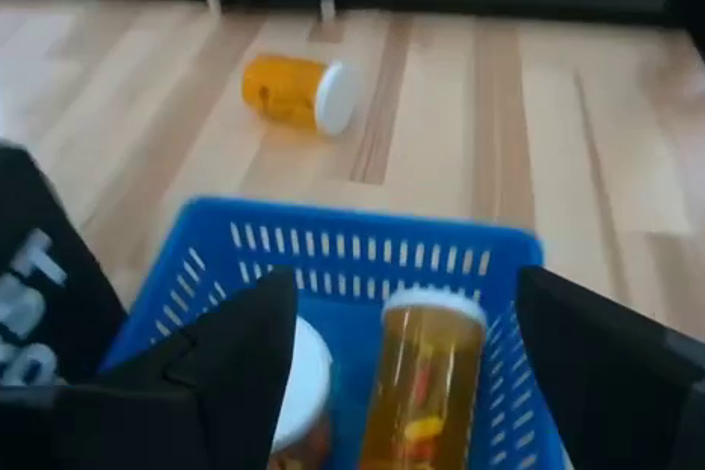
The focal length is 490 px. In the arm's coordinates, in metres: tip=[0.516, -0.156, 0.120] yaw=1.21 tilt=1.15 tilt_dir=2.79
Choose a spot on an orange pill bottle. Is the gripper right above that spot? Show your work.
Orange pill bottle: pixel (423, 378)
Going straight down, the gripper lands at: (402, 431)
Gap right in the picture ≈ 0.009 m
Gap up in the picture ≈ 0.017 m
Picture right, in the arm's axes = (cos(yaw), sin(yaw)) = (cos(1.21), sin(1.21)) = (0.353, 0.936)
Picture up, in the arm's axes = (-sin(yaw), cos(yaw)) = (-0.936, 0.353)
Move = gap right × picture right + gap up × picture up = 0.009 × (0.353, 0.936) + 0.017 × (-0.936, 0.353) = (-0.013, 0.014) m
Goal = tip + move = (0.516, -0.156) + (-0.013, 0.014) = (0.503, -0.142) m
Length of the move = √((-0.013)² + 0.014²) = 0.019 m
Lined up (within 0.02 m)? 0.019 < 0.02, so yes
